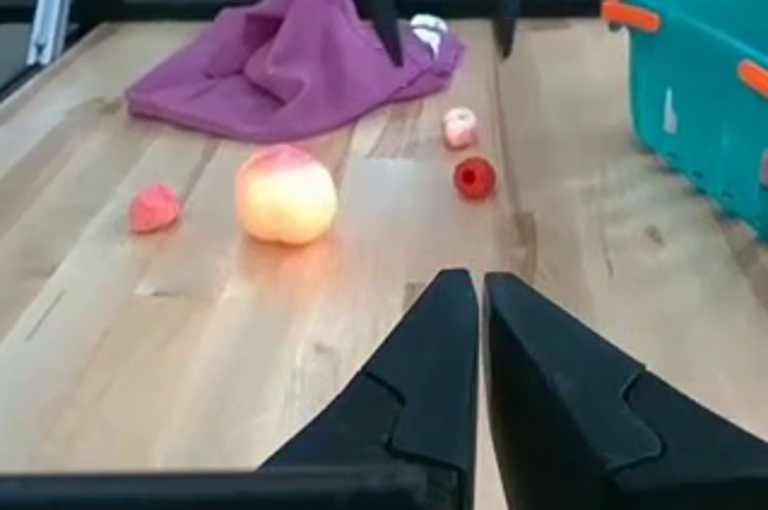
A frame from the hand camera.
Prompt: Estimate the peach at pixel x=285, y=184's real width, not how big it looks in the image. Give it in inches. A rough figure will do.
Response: 2 inches.

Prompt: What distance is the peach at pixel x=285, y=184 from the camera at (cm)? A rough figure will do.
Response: 39 centimeters.

